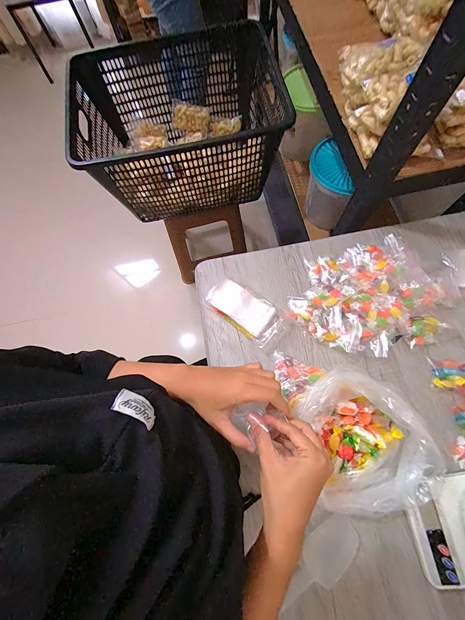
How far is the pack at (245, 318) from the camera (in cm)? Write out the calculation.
Endpoints: (214, 286), (278, 338)
Physical span ≈ 15.7 cm
Span in pixels = √((278 - 214)² + (338 - 286)²) = 82 px
Focal length ≈ 260 px
Depth = focal length · physical span / span in pixels = 260 · 15.7 / 82 = 49.8 cm
